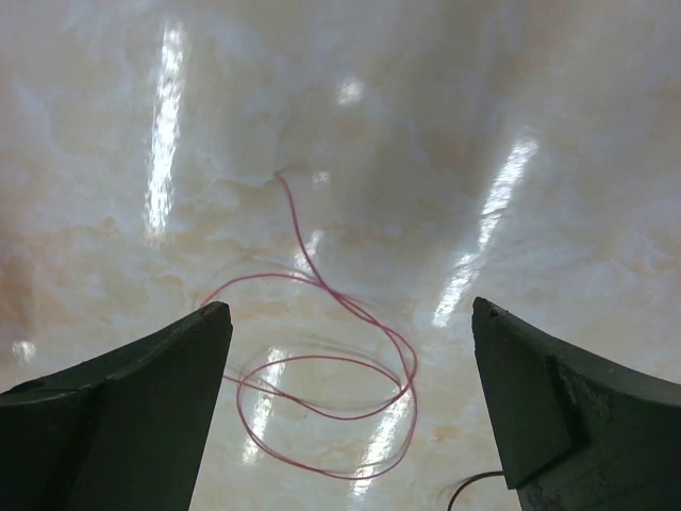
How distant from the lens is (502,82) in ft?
0.475

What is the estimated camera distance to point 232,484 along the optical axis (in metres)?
0.253

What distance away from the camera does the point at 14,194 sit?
0.183 metres

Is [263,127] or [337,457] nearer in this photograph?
[263,127]

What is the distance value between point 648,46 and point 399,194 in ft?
0.312

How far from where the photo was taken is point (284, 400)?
219mm

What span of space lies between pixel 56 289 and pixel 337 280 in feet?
0.461

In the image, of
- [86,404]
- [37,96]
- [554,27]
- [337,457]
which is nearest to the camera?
[86,404]

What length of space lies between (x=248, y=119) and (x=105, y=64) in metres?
0.057

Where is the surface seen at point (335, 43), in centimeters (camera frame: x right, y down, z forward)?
(-0.4, -7.5, 14.5)

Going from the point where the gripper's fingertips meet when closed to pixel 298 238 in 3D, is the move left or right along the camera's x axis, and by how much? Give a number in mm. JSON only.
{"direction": "left", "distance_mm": 21}

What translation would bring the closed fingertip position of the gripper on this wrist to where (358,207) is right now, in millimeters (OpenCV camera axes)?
(4, -39, 20)

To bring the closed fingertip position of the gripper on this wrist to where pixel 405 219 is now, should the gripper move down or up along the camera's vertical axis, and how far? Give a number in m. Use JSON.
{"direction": "up", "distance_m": 0.034}

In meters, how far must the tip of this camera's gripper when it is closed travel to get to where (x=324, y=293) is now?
0.041

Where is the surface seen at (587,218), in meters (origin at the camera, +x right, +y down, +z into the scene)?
(0.095, -0.015, 0.162)

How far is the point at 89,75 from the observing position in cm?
15.8

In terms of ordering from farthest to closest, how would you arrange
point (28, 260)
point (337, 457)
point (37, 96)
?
point (337, 457) → point (28, 260) → point (37, 96)

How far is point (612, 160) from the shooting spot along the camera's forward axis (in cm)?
15.2

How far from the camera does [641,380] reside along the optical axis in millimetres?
77

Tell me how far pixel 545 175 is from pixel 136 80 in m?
0.159

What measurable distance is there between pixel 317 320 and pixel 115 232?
0.100 meters

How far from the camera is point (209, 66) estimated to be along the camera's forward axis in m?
0.152

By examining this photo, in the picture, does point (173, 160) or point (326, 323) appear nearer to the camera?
point (173, 160)

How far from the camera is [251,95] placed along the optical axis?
155 mm

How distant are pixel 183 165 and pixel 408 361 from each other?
0.134 metres

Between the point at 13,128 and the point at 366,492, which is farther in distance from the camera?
the point at 366,492

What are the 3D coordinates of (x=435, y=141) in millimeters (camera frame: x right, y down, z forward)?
(34, -43, 155)
